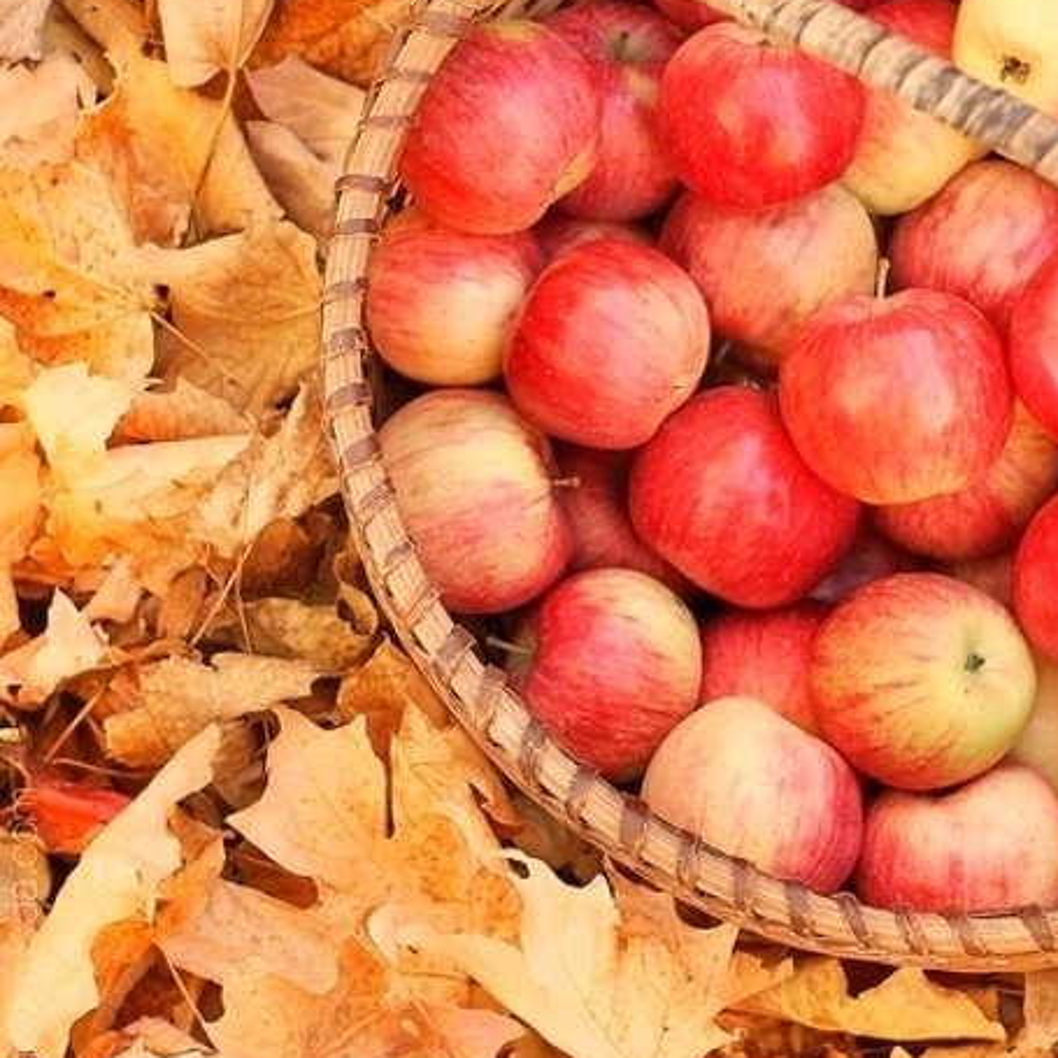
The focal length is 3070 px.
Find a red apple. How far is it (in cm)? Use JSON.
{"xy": [896, 396], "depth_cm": 92.1}
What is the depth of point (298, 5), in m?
1.031
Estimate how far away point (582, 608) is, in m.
0.960
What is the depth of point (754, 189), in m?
0.947
